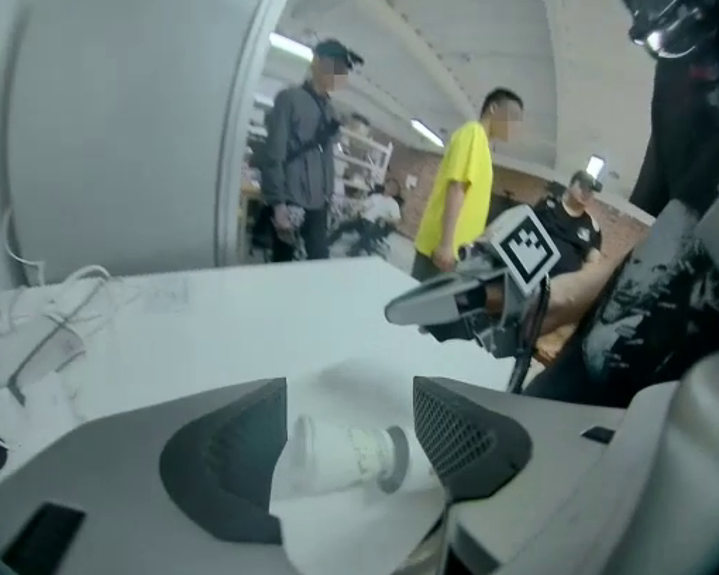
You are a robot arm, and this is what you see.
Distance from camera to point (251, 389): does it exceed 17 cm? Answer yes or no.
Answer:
no
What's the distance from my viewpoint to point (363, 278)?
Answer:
67.6 cm
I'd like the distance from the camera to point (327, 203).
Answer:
114.6 cm
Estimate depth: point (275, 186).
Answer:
90.6 cm
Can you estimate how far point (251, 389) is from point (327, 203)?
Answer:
119.8 cm
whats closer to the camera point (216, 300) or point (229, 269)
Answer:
point (216, 300)
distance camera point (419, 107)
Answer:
292.7 cm
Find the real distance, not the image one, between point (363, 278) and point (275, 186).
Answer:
65.1 cm
